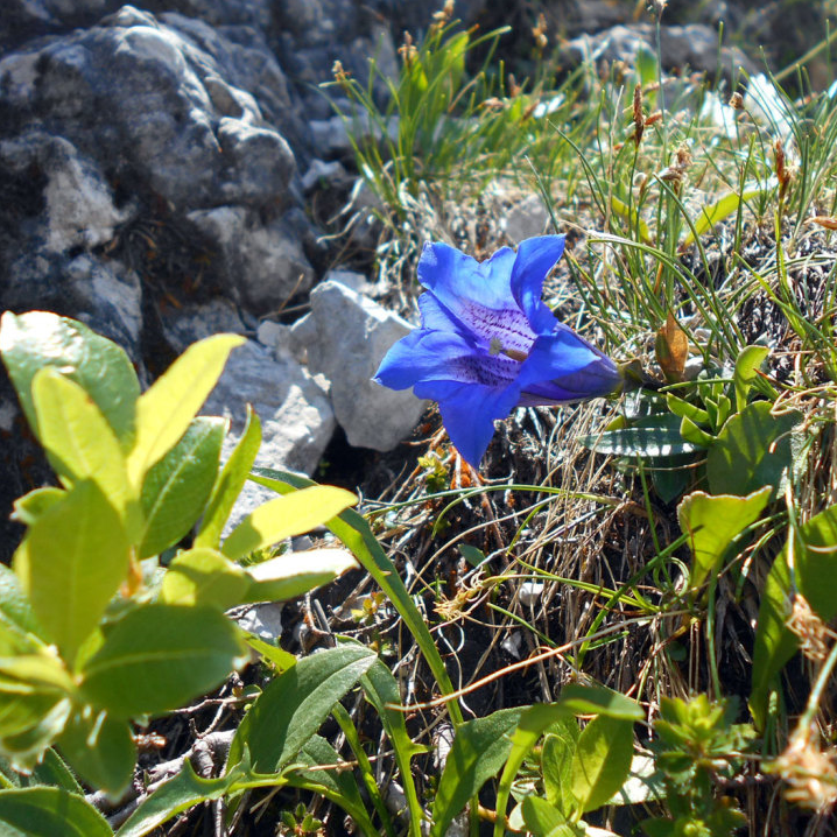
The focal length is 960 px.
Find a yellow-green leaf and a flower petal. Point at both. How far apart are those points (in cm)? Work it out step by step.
Yellow-green leaf: at (74, 564), depth: about 13.3 cm
Flower petal: at (476, 296), depth: about 21.8 cm
Offset in the image plane: about 7.5 cm
Depth offset = 21.8 - 13.3 = 8.5 cm
Straight-line distance = sqrt(offset in the image plane^2 + depth offset^2) = sqrt(7.5^2 + 8.5^2) = 11.3 cm
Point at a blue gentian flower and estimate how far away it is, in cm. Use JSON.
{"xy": [491, 343], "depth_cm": 22.0}
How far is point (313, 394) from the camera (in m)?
0.280
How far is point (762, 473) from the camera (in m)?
0.190
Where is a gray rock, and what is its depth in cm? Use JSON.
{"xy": [356, 363], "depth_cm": 27.3}
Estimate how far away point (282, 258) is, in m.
0.306
